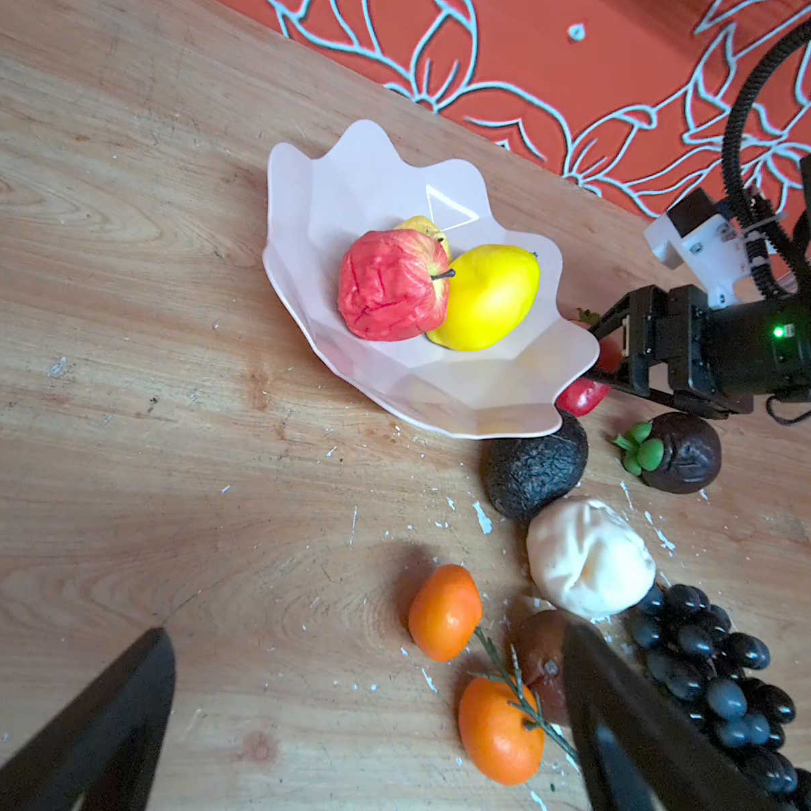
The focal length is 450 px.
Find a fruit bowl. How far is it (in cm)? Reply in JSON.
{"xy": [470, 395], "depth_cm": 31.9}
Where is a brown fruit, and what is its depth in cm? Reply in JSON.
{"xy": [537, 640], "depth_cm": 23.9}
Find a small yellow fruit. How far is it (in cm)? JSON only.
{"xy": [497, 272], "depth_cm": 31.3}
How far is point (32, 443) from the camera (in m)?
0.215
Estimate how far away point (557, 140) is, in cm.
60.1
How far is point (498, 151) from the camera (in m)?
0.578
